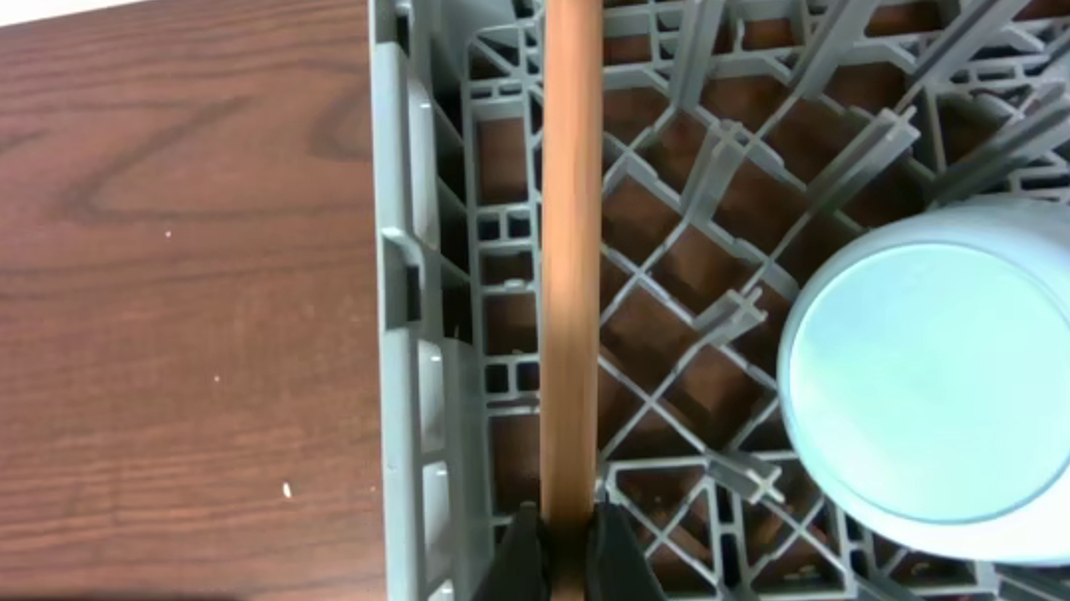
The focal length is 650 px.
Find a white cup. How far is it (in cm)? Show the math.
Position in the image: (981, 365)
Edge pixels: (982, 203), (982, 558)
Apparent span = 558 − 203 = 355 px
Real span ≈ 9.7 cm
Depth = focal length × real span / apparent span = 650 × 9.7 / 355 = 17.8 cm
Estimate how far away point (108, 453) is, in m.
0.31
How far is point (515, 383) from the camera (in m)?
0.27
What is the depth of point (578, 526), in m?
0.09
